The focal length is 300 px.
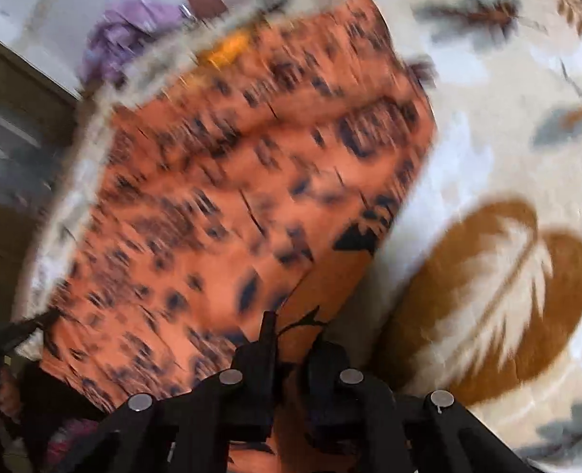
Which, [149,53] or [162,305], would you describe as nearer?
[162,305]

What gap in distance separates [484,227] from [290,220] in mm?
126

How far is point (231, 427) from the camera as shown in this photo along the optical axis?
65mm

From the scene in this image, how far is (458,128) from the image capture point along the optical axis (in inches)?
7.05

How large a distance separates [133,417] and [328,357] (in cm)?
6.5

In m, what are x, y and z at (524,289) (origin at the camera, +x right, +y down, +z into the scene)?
(0.125, 0.028, 0.120)

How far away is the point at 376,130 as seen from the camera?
0.202m

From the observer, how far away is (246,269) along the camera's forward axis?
201 millimetres

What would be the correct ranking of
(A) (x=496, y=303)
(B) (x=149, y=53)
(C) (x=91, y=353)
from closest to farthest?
(A) (x=496, y=303), (C) (x=91, y=353), (B) (x=149, y=53)

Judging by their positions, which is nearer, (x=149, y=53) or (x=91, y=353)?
(x=91, y=353)

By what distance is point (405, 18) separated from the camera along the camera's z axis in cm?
25.2

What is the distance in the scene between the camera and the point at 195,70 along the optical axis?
0.414 m

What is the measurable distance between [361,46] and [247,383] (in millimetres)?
300

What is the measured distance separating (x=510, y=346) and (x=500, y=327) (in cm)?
1.3

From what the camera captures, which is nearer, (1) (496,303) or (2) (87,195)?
(1) (496,303)

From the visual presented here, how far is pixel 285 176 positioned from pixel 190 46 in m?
0.517

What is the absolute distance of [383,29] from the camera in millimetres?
247

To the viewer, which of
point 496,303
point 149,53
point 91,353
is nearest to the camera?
point 496,303

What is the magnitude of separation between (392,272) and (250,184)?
0.448 ft

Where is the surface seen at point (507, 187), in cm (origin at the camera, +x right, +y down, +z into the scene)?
(13.4, -3.0, 14.5)

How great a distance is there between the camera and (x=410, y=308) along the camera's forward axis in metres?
0.151

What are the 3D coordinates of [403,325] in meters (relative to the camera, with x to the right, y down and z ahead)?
(0.062, 0.049, 0.149)

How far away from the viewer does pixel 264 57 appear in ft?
0.933
